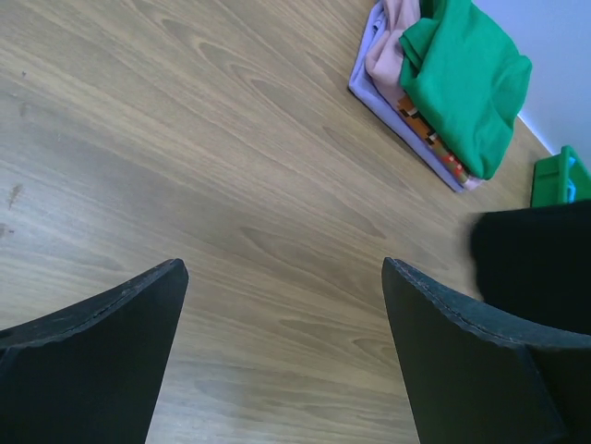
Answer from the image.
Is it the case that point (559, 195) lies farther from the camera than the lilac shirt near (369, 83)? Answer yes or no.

Yes.

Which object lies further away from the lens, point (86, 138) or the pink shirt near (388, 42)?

pink shirt near (388, 42)

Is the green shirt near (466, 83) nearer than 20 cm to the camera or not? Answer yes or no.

No.

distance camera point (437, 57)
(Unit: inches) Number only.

15.1

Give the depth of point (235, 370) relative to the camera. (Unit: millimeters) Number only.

313

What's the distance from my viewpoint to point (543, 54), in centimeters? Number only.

59.1

